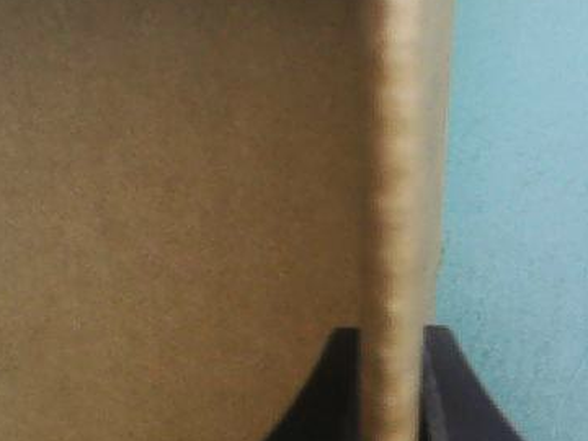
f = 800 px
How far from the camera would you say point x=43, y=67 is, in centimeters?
18.5 cm
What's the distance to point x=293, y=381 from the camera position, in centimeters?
18.6 cm
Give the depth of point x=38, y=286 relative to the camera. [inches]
7.8 in
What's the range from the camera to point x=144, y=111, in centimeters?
18.1 cm
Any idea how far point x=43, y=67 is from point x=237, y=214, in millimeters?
54 mm
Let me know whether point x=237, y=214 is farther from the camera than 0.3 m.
no
